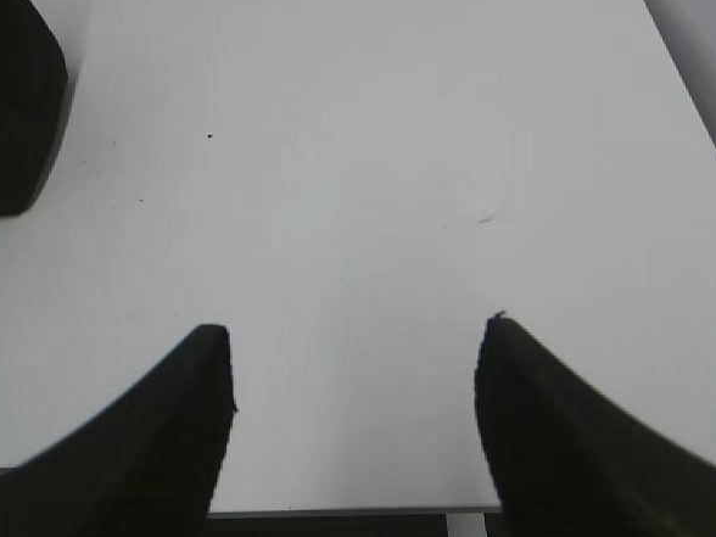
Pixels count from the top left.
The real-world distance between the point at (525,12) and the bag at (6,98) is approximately 411 millimetres.
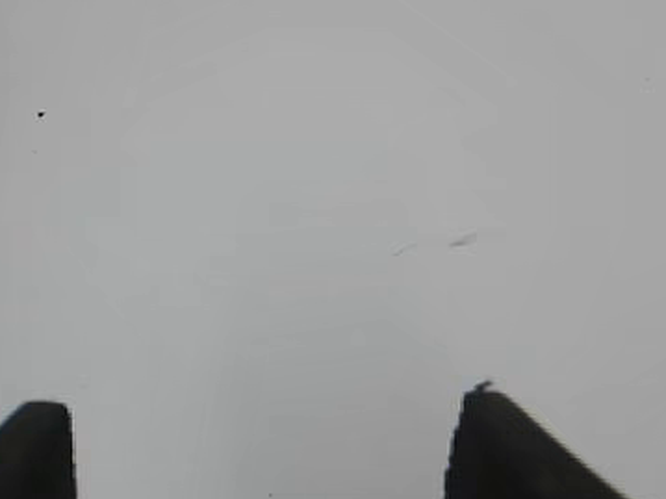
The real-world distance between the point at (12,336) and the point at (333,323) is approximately 135 millimetres.
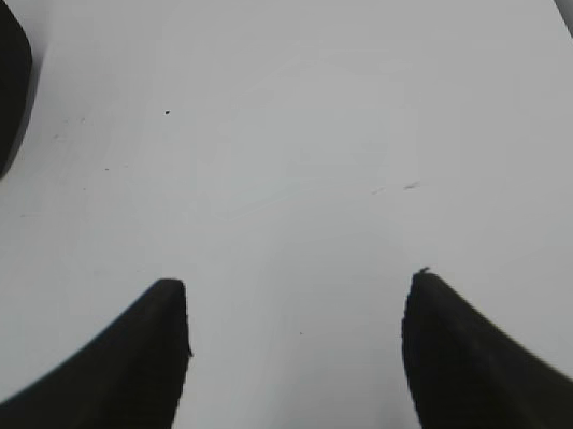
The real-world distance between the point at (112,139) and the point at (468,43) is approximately 328 millimetres.
